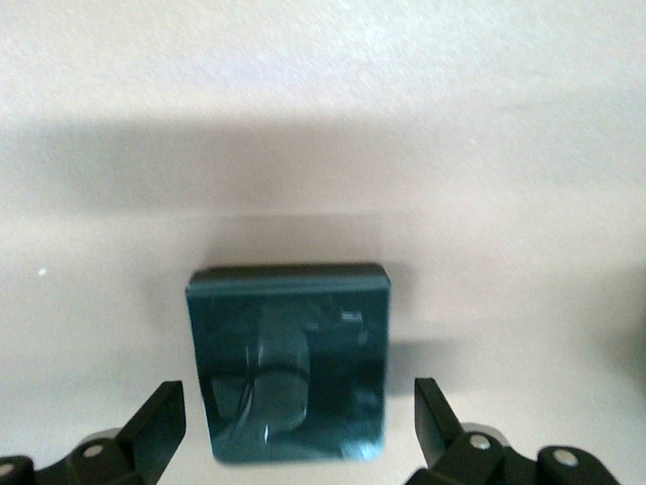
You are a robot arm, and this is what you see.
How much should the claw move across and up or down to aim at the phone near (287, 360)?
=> left 3 millimeters, up 21 millimeters
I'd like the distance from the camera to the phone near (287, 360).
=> 141 millimeters
